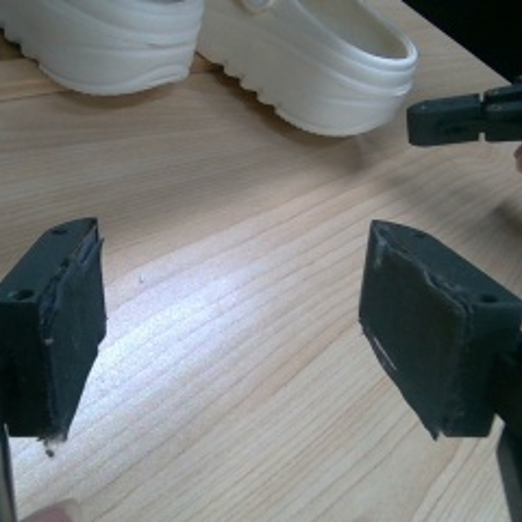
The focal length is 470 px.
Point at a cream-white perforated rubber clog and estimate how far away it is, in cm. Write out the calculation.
Pixel: (314, 53)
Edges: (225, 68), (414, 68)
Apparent span = 414 - 225 = 189 px
Actual span: about 11.4 cm
Distance = focal length * actual span / apparent span = 470 * 11.4 / 189 = 28.3 cm
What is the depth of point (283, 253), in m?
0.238
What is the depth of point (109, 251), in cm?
20.5
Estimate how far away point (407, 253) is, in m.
0.090
